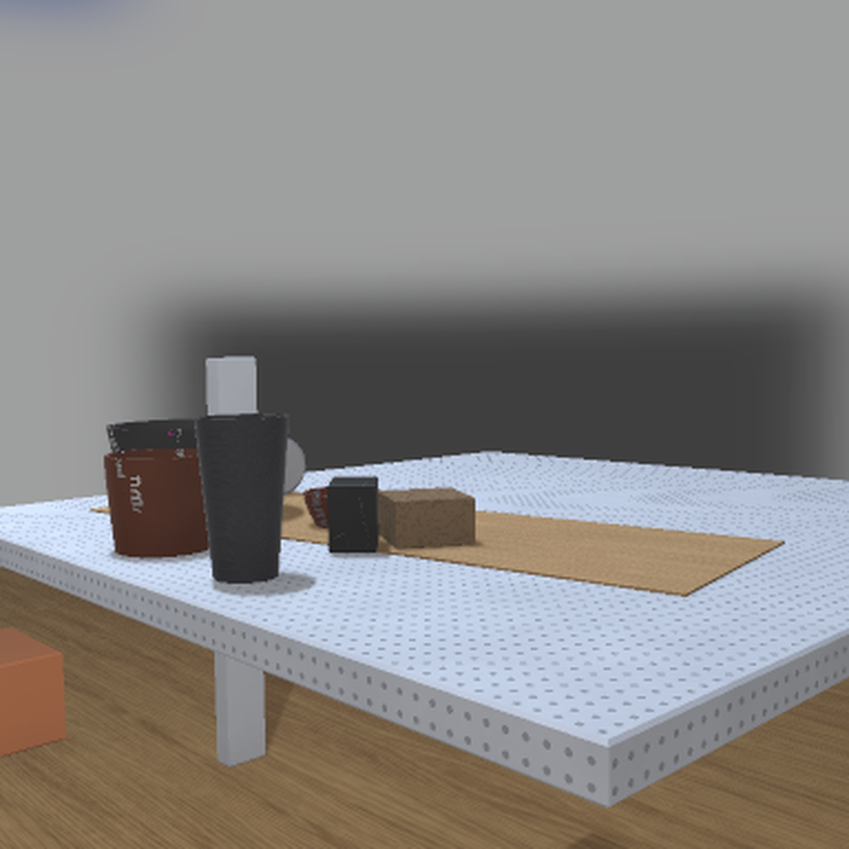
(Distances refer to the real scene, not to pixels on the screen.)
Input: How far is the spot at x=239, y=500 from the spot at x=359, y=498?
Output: 122 mm.
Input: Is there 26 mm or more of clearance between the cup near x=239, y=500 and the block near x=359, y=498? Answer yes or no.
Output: Yes.
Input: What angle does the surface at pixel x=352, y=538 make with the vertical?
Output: 0 degrees.
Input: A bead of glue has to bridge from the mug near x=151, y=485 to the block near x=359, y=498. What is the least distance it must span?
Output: 94 mm.
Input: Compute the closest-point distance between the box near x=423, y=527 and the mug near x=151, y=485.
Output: 135 mm.
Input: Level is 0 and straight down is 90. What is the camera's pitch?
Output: 4 degrees.
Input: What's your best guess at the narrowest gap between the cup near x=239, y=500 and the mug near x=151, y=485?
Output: 60 mm.
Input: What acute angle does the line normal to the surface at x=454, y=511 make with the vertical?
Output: 89 degrees.
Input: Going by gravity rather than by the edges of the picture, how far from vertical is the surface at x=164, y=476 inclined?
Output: 4 degrees.
